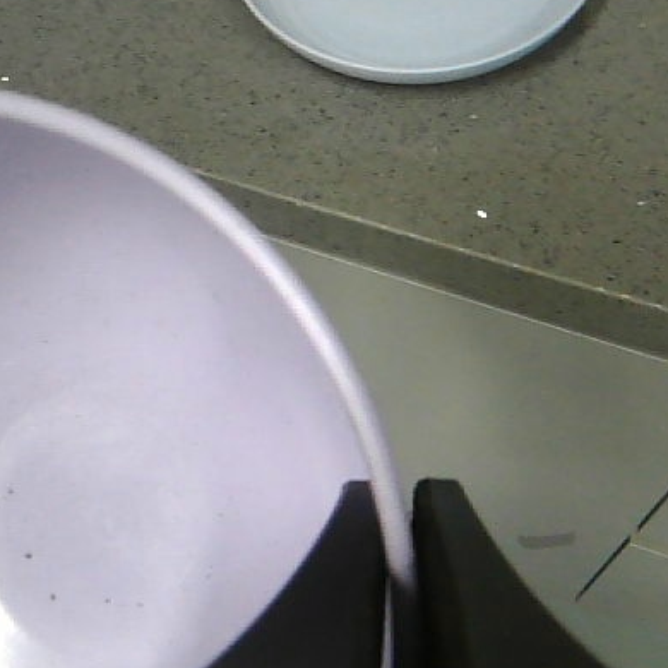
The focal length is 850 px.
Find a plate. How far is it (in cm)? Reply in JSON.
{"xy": [379, 14], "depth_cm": 51.8}
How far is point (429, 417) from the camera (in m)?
0.655
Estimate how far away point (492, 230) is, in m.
0.448
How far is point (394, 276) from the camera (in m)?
0.490
